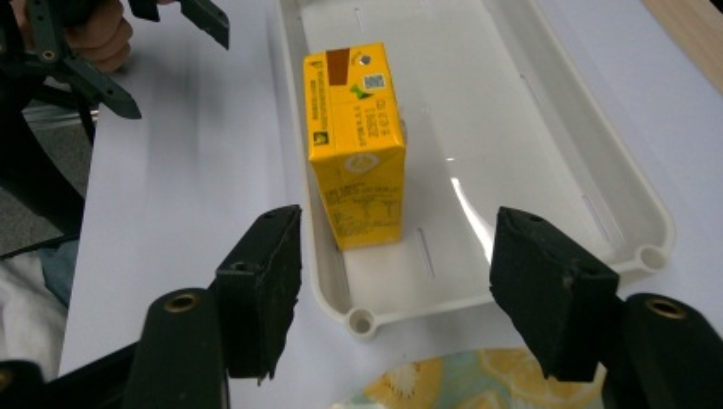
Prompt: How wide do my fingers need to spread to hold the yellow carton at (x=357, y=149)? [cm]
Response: Somewhere near 3.9 centimetres.

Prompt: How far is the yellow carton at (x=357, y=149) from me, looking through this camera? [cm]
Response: The camera is 15.3 centimetres from the yellow carton at (x=357, y=149).

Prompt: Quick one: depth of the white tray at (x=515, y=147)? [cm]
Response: About 28.0 centimetres from the camera.

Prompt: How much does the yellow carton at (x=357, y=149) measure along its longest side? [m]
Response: Maybe 0.115 metres.

